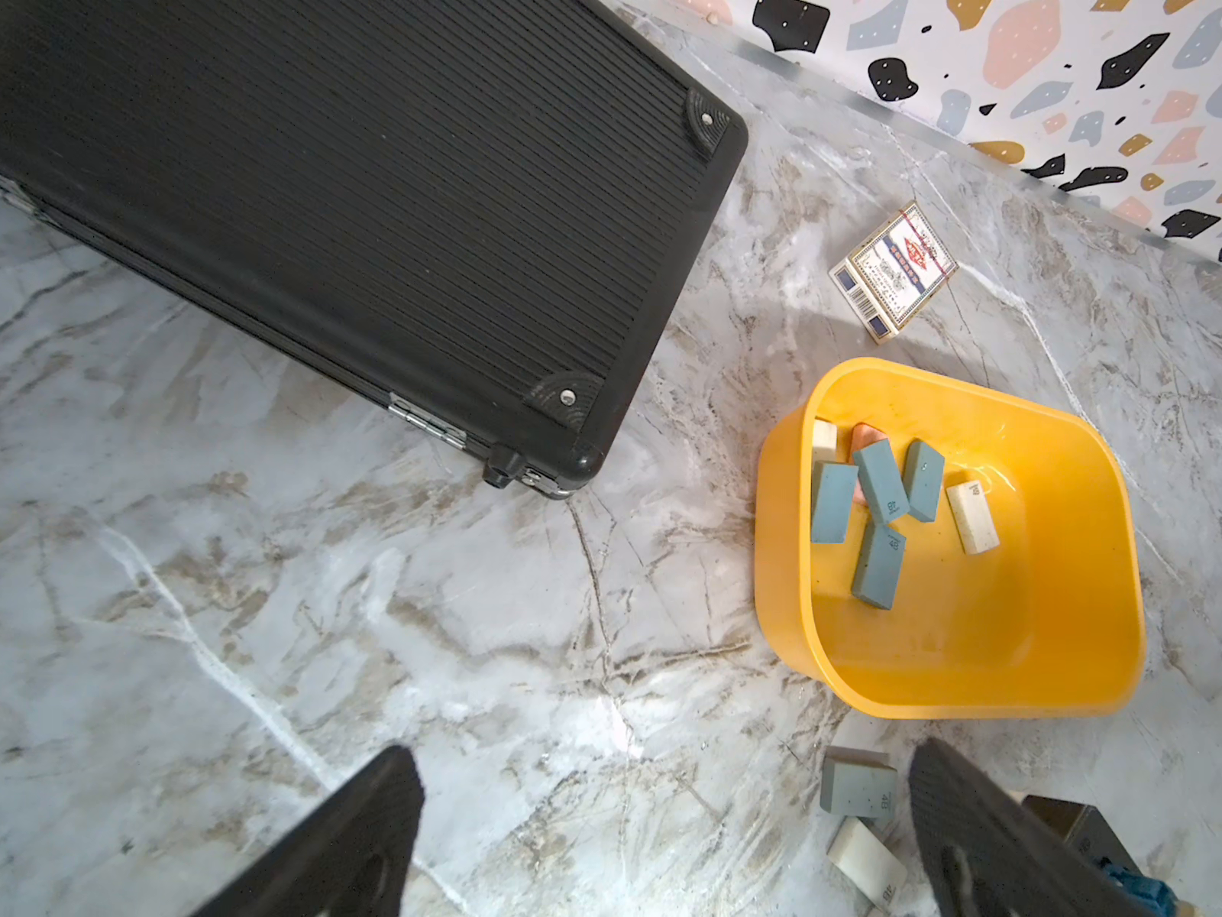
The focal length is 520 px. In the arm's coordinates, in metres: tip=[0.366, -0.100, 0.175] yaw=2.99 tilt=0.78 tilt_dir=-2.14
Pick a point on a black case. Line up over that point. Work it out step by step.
Black case: at (426, 186)
Where the gripper would land: (536, 668)
Offset right in the picture ~ -0.062 m
Offset up in the picture ~ 0.179 m
Picture right, in the arm's axes = (cos(yaw), sin(yaw)) = (cos(2.99), sin(2.99)) = (-0.989, 0.151)
Picture up, in the arm's axes = (-sin(yaw), cos(yaw)) = (-0.151, -0.989)
Move = offset right * picture right + offset up * picture up = -0.062 * (-0.989, 0.151) + 0.179 * (-0.151, -0.989) = (0.034, -0.186) m
New position = tip + move = (0.366, -0.100) + (0.034, -0.186) = (0.400, -0.286) m
Distance to move = sqrt(0.034**2 + (-0.186)**2) = 0.189 m
Lined up already (within 0.02 m)? 0.189 >= 0.02, so no
